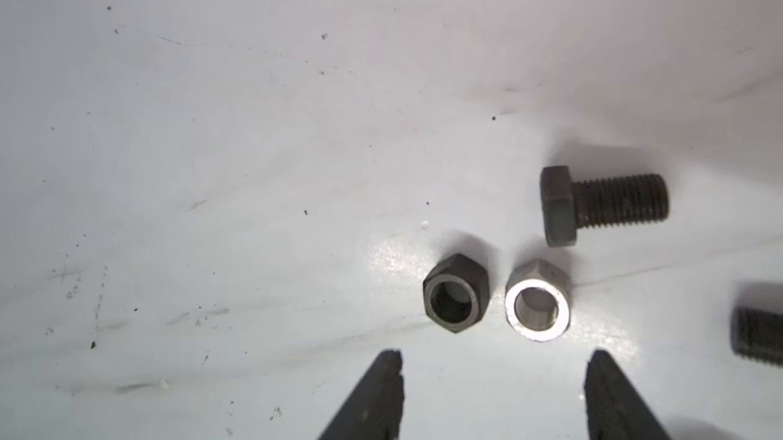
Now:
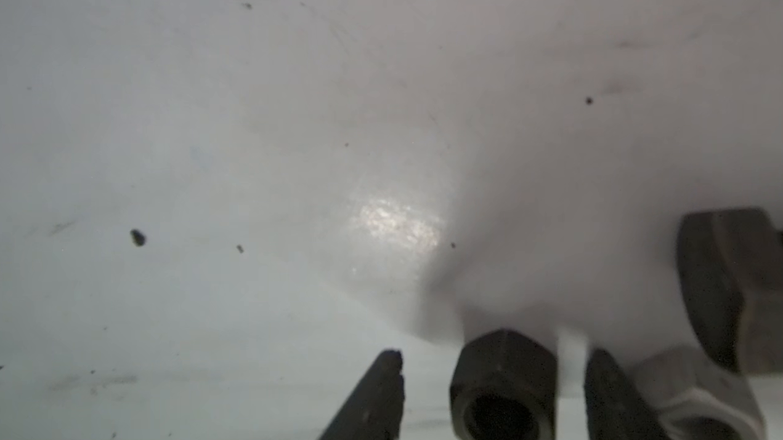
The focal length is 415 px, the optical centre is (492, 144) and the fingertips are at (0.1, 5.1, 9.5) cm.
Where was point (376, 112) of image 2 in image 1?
[387, 129]
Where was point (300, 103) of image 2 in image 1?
[346, 125]
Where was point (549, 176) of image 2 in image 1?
[477, 159]
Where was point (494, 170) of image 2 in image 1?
[449, 158]
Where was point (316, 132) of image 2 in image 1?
[354, 141]
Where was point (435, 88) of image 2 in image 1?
[418, 115]
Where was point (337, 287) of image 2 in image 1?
[361, 234]
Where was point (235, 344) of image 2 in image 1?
[296, 278]
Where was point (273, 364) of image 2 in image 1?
[320, 290]
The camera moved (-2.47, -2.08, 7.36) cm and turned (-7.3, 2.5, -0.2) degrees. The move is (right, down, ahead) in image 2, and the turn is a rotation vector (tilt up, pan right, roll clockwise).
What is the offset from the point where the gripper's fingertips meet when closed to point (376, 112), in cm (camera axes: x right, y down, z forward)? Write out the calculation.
Match in image 1: (387, 129)
Lens distortion: small
Corrected for the turn = (387, 129) rotated by (7.3, -2.5, 0.2) degrees = (366, 75)
Parallax in y = 75 - 112 = -37 px
Pixels from centre = 75 - 144 = -69 px
Depth = (focal length * move down - pixels from centre * move ahead) / parallax = (415 * (-2.08) - (-69) * 7.36) / (-37) = (-863.2 - (-507.84)) / (-37) = -355.36 / (-37) = 9.6 cm
Right of the camera = (x - centre x) * depth / focal length = (376 - 492) * 9.6 / 415 = -2.7 cm
Down from the camera = (y - centre y) * depth / focal length = (112 - 144) * 9.6 / 415 = -0.7 cm
From the fingertips = (right, down, depth) - fingertips = (-2.7, -0.7, 9.6) - (0.1, 5.1, 9.5) = (-2.8, -5.8, 0.1) cm
Between the fingers? no
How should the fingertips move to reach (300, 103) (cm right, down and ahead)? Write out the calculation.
Match in image 1: (346, 125)
Lens distortion: small
Corrected for the turn = (346, 125) rotated by (7.3, -2.5, 0.2) degrees = (323, 70)
Parallax in y = 70 - 103 = -33 px
Pixels from centre = 70 - 144 = -74 px
Depth = (focal length * move down - pixels from centre * move ahead) / parallax = (415 * (-2.08) - (-74) * 7.36) / (-33) = (-863.2 - (-544.64)) / (-33) = -318.56 / (-33) = 9.7 cm
Right of the camera = (x - centre x) * depth / focal length = (300 - 492) * 9.7 / 415 = -4.5 cm
Down from the camera = (y - centre y) * depth / focal length = (103 - 144) * 9.7 / 415 = -1.0 cm
From the fingertips = (right, down, depth) - fingertips = (-4.5, -1.0, 9.7) - (0.1, 5.1, 9.5) = (-4.6, -6.1, 0.2) cm
Between the fingers? no
